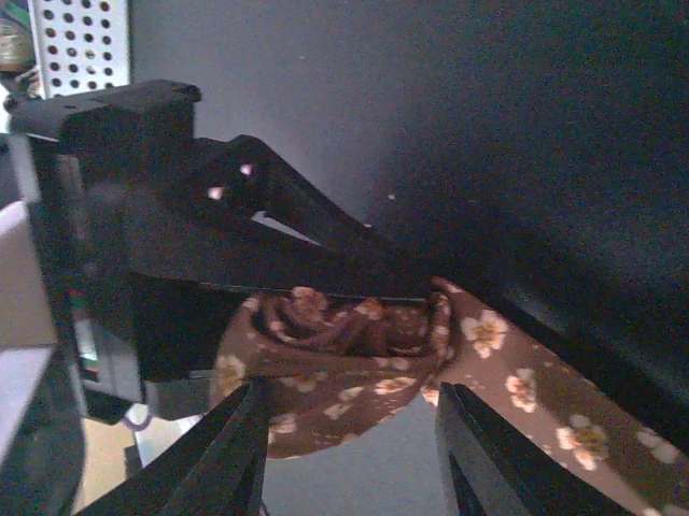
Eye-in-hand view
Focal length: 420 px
the spot at (381, 199) rearward offset from the spot at (124, 169) (millimetres): 41
the spot at (369, 106) / the spot at (381, 199) distance (millimetres): 33
camera-to-spot at (346, 108) distance (millimetres): 159
nearer item, the spot at (179, 355) vs the spot at (369, 106): spot at (179, 355)
the spot at (222, 69) camera distance (millimetres): 244
depth to the spot at (647, 187) (millimetres): 86
3D dist the spot at (179, 355) to the spot at (647, 187) (millimetres): 127
line length the spot at (222, 69) to the spot at (346, 108) (millimetres): 124
